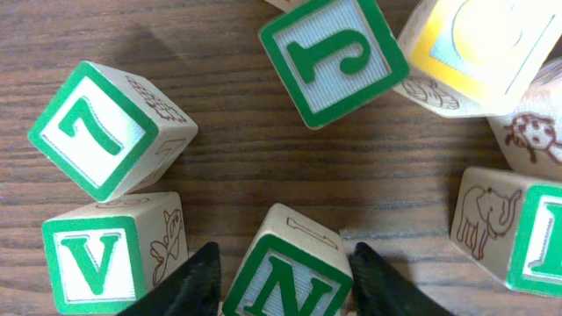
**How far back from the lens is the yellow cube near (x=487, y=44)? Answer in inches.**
2.8 inches

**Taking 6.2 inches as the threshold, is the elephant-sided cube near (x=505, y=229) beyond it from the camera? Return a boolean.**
False

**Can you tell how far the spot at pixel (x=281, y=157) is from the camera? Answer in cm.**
10.7 centimetres

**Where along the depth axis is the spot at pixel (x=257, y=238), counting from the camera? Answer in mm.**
80 millimetres

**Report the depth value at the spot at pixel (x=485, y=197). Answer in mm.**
90 millimetres

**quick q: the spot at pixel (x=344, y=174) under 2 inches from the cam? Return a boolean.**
False

